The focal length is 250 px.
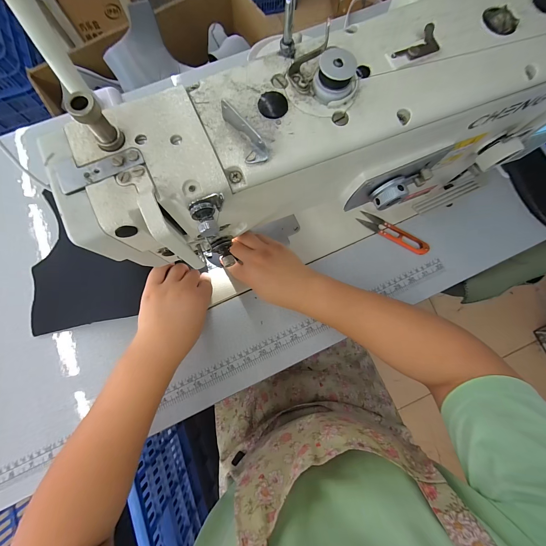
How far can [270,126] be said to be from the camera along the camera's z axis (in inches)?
6.90

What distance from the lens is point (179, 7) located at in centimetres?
69.9

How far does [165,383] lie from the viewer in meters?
0.284

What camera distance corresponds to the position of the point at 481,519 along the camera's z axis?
188 millimetres

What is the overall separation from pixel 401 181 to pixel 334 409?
15.73 inches

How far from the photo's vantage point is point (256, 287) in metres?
0.317

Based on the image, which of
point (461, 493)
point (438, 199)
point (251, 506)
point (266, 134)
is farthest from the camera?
point (438, 199)

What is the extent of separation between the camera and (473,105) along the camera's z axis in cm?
20.0

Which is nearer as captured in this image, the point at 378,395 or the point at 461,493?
the point at 461,493

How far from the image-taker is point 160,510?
1.714 feet

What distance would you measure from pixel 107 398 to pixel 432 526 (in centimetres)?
30.2

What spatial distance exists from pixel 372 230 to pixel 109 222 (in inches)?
14.30

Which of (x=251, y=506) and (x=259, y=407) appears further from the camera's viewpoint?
(x=259, y=407)

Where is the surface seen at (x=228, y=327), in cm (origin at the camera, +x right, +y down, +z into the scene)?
(-6.6, 8.2, 37.4)

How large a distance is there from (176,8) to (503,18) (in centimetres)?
86.3

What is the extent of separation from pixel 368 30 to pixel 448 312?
1.305 metres

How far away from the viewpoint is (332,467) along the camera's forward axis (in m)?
0.275

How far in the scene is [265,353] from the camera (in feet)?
1.204

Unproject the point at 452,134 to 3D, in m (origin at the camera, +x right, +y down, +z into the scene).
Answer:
(0.165, -0.128, 0.230)

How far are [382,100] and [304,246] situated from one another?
23.6 centimetres

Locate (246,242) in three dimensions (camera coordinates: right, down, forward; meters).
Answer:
(-0.035, -0.040, 0.332)

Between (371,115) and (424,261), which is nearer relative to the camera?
(371,115)

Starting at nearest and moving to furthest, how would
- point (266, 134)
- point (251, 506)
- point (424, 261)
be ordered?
point (266, 134)
point (251, 506)
point (424, 261)
